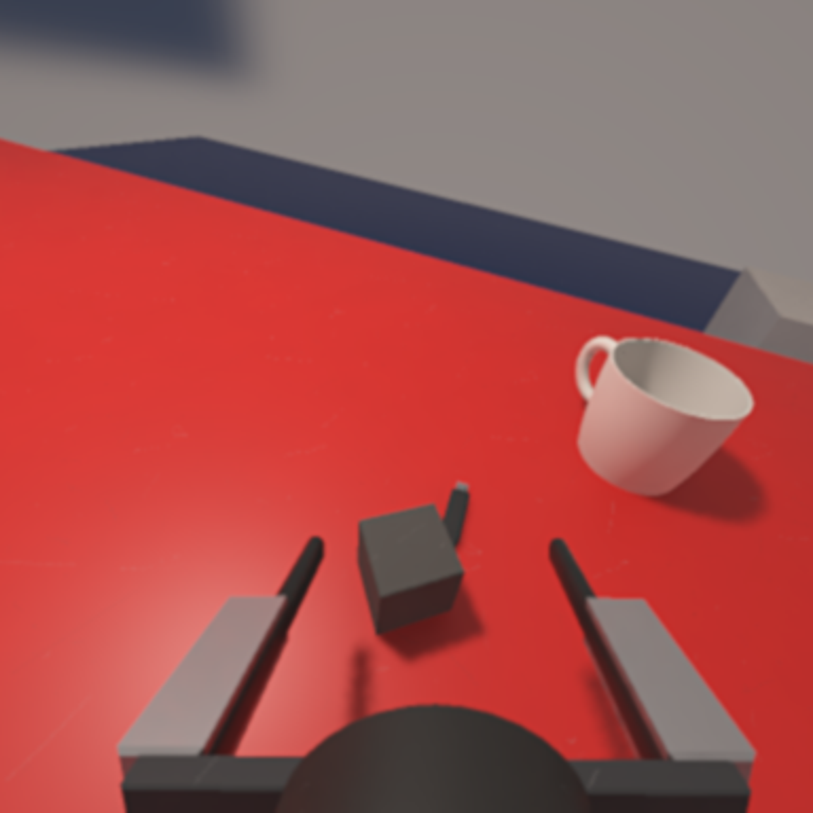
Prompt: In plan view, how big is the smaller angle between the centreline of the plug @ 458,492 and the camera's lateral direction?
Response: Roughly 73°.

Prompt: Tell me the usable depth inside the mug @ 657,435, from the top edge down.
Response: Roughly 7cm.

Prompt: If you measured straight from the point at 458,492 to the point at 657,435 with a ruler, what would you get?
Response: Roughly 13cm.

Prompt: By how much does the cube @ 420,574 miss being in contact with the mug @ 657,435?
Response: Roughly 14cm.

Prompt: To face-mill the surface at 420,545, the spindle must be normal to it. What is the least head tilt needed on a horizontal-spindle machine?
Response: Roughly 90°.

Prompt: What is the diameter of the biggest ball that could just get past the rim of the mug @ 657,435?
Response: Roughly 9cm.

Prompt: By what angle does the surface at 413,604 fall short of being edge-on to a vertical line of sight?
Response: Roughly 0°.

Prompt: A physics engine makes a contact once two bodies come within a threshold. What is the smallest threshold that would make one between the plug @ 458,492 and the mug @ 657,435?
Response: Roughly 10cm.

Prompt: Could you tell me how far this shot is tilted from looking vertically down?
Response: Roughly 50°.

